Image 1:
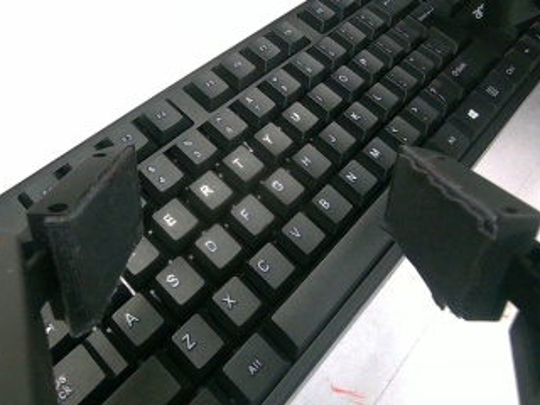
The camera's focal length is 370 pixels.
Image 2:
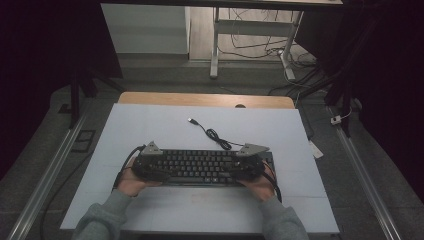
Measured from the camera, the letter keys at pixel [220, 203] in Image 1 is 0.144 m away.
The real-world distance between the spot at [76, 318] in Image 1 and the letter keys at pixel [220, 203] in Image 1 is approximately 0.076 m.
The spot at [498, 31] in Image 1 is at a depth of 0.233 m.
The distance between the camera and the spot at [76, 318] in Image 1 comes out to 0.075 m.
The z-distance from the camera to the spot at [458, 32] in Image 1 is 0.222 m.
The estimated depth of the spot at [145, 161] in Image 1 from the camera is 0.149 m.
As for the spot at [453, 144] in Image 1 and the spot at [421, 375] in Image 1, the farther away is the spot at [453, 144] in Image 1.
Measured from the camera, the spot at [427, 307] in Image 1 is 0.163 m away.
